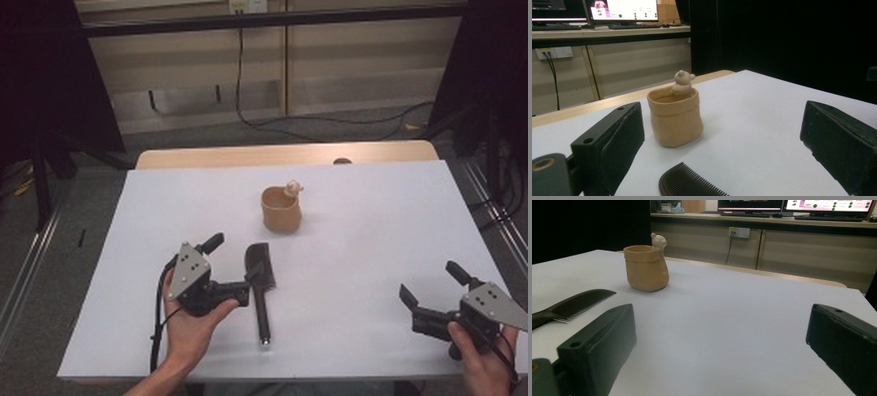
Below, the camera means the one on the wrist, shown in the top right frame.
Would you say the cup @ [674, 118] is wider than 4.9 centimetres? True or false?
true
